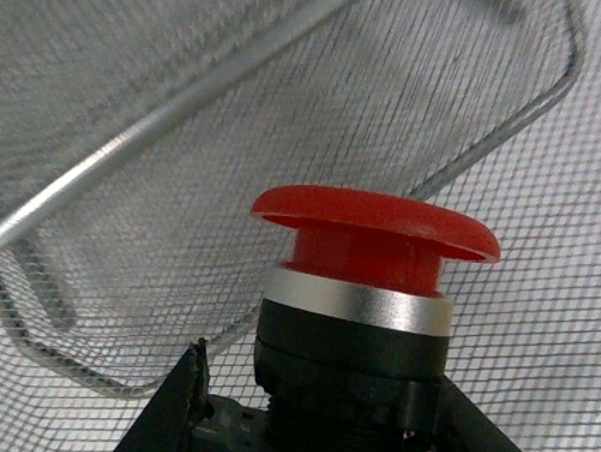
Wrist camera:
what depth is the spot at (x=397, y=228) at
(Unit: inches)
approx. 2.9 in
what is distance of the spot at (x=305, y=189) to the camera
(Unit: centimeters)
approx. 8.1 cm
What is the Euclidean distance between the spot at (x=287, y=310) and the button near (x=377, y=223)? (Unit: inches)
approx. 0.7 in
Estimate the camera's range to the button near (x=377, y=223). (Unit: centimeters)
approx. 7.5 cm
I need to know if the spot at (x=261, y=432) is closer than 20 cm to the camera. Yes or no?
yes
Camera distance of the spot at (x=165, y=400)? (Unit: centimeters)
approx. 8.2 cm
